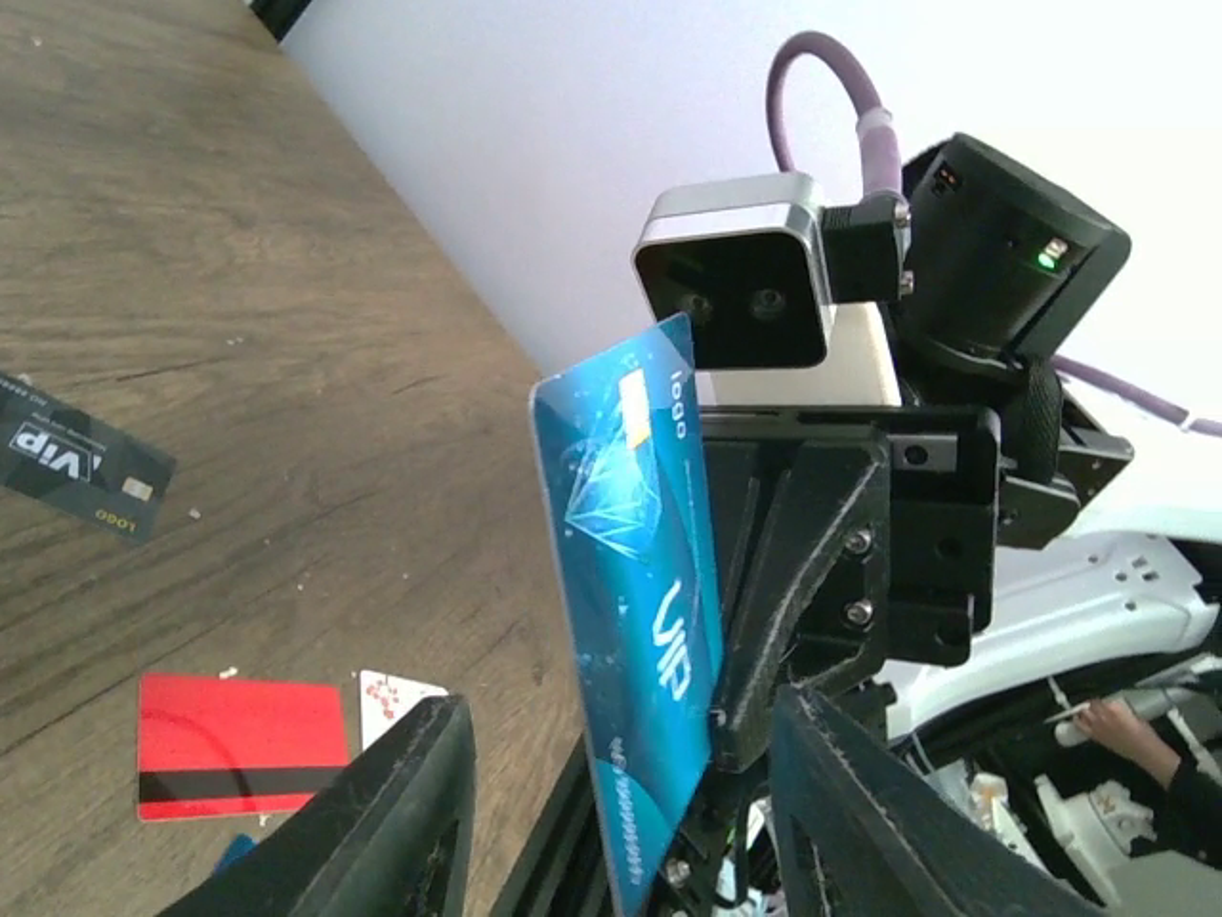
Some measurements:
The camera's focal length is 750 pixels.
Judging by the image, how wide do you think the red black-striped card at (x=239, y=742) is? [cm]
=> 5.3 centimeters
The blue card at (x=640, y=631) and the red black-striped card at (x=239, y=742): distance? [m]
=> 0.249 meters
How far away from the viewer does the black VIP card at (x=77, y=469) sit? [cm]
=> 30.7 centimeters
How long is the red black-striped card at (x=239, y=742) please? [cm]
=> 8.6 centimeters
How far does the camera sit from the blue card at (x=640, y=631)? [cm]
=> 11.5 centimeters
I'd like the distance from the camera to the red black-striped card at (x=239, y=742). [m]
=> 0.293 meters
